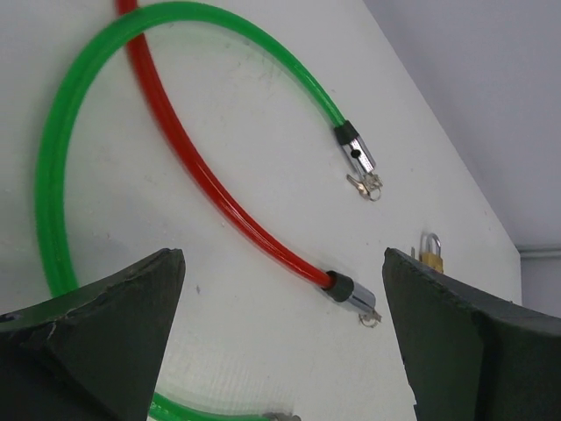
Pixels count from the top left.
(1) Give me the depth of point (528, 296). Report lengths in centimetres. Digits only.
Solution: 82.3
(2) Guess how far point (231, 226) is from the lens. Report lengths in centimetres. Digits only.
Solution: 24.9
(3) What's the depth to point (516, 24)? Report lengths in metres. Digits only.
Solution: 0.451
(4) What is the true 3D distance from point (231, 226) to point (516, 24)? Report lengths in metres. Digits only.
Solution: 0.480
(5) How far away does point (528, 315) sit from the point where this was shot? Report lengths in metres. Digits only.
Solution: 0.077
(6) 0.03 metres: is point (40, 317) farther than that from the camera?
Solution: yes
